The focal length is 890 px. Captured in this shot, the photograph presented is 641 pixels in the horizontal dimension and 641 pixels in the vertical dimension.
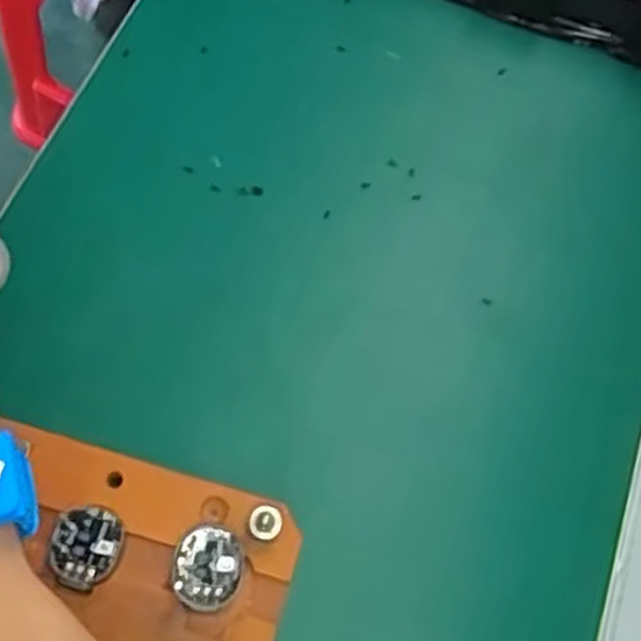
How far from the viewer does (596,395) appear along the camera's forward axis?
0.381 m

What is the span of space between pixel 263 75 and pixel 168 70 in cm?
4.9

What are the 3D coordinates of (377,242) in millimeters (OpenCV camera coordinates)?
(26, -37, 412)

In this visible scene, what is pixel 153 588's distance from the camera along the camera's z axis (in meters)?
0.330

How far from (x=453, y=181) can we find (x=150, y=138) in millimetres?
148

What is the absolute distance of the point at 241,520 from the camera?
1.123 feet

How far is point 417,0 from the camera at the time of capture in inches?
18.30

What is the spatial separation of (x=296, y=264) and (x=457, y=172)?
0.304 feet

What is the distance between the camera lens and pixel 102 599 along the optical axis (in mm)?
328

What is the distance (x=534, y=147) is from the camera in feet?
1.409

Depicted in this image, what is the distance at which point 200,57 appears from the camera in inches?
17.54

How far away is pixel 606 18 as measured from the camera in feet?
1.460

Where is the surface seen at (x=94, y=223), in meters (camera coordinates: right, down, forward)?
(-0.105, -0.046, 0.407)

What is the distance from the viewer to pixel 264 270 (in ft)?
1.318

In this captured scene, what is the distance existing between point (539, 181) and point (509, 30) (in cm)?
9.5

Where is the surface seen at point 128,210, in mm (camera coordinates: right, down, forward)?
(-90, -52, 410)

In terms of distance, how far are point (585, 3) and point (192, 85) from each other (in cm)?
20.4

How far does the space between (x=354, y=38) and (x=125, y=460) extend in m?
0.242
